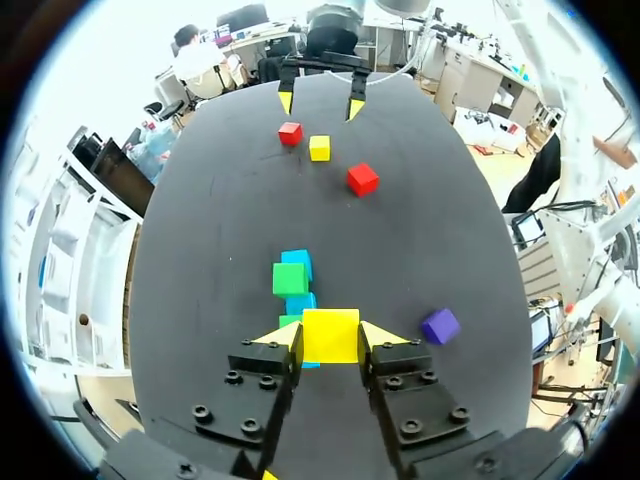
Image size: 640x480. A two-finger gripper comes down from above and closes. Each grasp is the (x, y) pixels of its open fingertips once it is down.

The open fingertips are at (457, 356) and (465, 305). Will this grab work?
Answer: No

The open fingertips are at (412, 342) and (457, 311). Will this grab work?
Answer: Yes

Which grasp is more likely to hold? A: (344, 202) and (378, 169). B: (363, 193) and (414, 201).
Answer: A

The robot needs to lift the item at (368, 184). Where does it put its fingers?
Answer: [[343, 195], [378, 174]]

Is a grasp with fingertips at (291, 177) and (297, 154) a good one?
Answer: No

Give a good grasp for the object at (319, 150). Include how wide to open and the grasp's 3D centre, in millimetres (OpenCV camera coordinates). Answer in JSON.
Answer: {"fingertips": [[305, 153], [336, 152]], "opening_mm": 51, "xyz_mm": [-15, -153, 326]}

